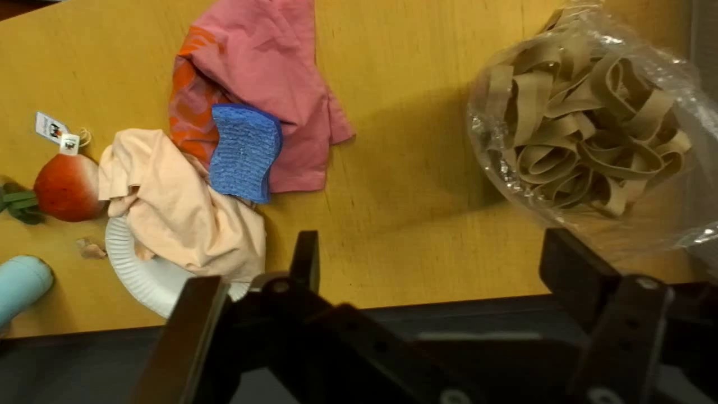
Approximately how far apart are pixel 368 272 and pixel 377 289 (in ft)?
0.099

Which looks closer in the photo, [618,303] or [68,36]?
[618,303]

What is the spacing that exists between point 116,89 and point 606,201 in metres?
0.516

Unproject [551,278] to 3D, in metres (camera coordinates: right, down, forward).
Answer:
(0.069, 0.027, 0.146)

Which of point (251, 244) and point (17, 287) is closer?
point (251, 244)

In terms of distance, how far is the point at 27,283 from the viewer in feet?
1.945

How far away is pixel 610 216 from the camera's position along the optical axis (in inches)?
11.50

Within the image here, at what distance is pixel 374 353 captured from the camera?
0.256ft

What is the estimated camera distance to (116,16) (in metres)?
0.448

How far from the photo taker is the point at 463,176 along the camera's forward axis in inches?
18.36

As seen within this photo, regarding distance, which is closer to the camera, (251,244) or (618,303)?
(618,303)

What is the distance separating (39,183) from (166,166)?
0.531 feet

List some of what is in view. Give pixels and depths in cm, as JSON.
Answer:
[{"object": "smaller white label", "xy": [70, 143], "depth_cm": 50.3}, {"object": "white card tag", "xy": [51, 127], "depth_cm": 51.8}, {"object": "wavy blue sponge", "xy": [247, 151], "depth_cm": 41.3}, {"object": "crumpled peach cloth", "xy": [174, 202], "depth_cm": 45.4}, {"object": "white paper plate", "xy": [126, 258], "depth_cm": 58.8}, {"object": "pink cloth", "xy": [275, 73], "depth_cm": 40.7}]

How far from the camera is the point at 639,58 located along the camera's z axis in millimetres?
253

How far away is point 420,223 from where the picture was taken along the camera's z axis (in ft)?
1.641

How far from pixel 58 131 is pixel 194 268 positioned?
0.826ft

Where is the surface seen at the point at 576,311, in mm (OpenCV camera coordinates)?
(69, 34, 130)

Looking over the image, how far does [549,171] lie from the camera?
308 millimetres
